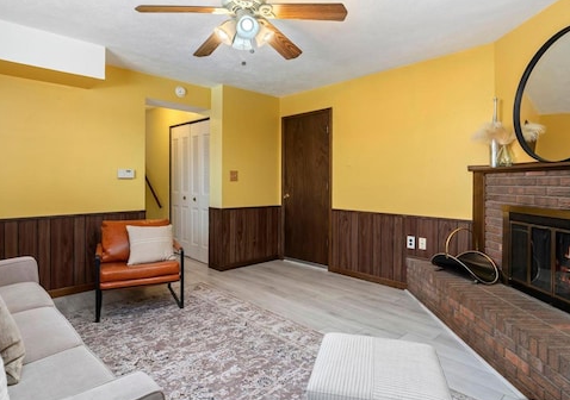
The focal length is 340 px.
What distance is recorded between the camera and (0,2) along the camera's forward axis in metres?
2.34

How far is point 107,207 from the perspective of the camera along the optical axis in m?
3.64

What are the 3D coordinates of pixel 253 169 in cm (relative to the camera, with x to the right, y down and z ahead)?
(-46, -43, 477)

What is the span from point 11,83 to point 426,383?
392cm

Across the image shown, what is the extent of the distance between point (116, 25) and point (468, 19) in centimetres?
276

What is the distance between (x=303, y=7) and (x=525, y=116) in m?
1.95

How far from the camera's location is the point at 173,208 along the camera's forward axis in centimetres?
559

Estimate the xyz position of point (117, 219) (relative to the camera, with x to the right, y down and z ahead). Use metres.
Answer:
(-1.89, 0.22, 3.70)

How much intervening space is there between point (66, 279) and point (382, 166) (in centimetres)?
361

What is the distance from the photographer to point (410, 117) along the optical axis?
3646 mm

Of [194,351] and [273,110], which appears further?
[273,110]

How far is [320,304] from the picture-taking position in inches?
127

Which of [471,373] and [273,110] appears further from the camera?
[273,110]

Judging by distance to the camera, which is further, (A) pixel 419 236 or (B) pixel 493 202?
(A) pixel 419 236

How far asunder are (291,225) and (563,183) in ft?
10.7

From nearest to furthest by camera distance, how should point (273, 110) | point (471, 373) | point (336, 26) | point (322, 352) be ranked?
1. point (322, 352)
2. point (471, 373)
3. point (336, 26)
4. point (273, 110)

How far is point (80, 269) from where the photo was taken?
344 cm

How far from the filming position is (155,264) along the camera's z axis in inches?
116

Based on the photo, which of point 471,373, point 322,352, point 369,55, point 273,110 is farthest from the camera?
point 273,110

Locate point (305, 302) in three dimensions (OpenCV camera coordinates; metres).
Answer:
(0.20, 1.00, 3.24)

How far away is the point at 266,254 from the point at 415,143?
2530 millimetres

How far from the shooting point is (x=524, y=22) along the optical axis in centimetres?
271

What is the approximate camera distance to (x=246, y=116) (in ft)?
15.3
